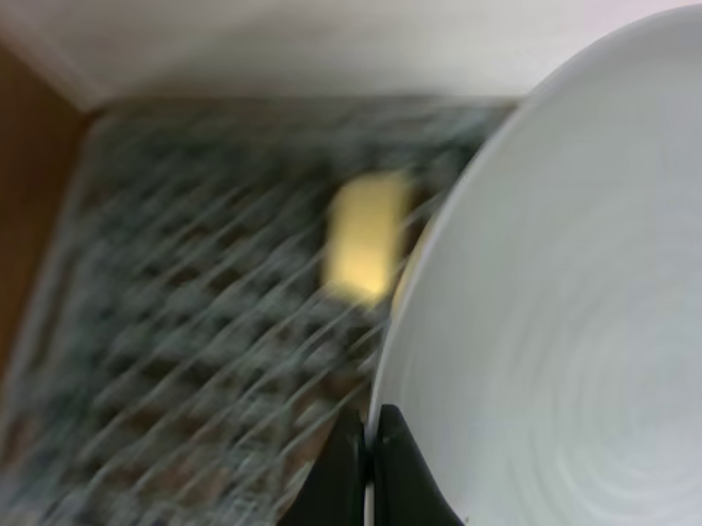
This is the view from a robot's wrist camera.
The range from the camera to point (x=10, y=165) is twenty-five inches.
Point (x=244, y=224) is at a depth of twenty-three inches.
Point (x=323, y=244) lies at roughly twenty-two inches from the camera.
The vector from point (x=323, y=244) to point (x=157, y=184) has a length of ten inches.
